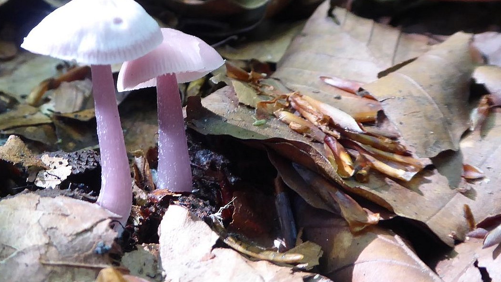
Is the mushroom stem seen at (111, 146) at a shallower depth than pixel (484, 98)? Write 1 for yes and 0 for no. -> 1
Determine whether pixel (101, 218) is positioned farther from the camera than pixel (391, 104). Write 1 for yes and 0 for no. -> 0
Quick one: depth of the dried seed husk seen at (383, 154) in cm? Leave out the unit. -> 15.1
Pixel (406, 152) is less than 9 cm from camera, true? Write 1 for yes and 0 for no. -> 0
